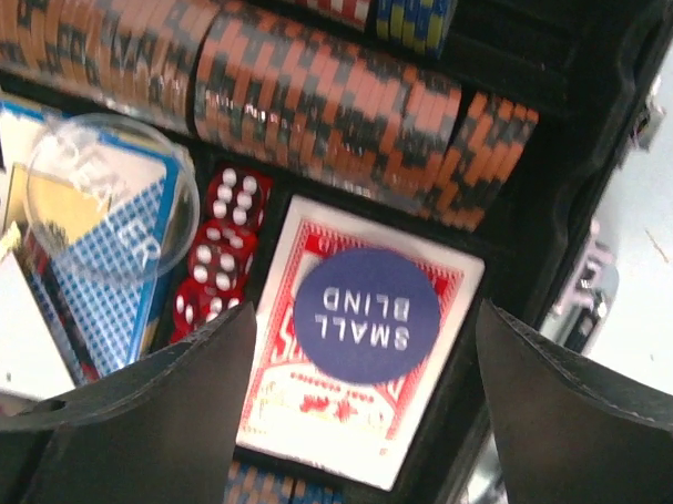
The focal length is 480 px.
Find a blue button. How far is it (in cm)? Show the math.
Pixel: (367, 308)
Opposite edges: (294, 316), (439, 316)
Size in the image = 439 - 294 = 145 px
Actual size ≈ 4.7 cm
Distance = focal length * actual size / size in the image = 480 * 4.7 / 145 = 15.6 cm
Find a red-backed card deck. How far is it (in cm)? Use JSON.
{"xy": [325, 422], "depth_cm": 16.7}
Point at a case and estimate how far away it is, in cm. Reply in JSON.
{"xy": [567, 53], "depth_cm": 14.2}
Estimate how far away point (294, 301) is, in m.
0.156
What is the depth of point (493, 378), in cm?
13.1
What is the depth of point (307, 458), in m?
0.170
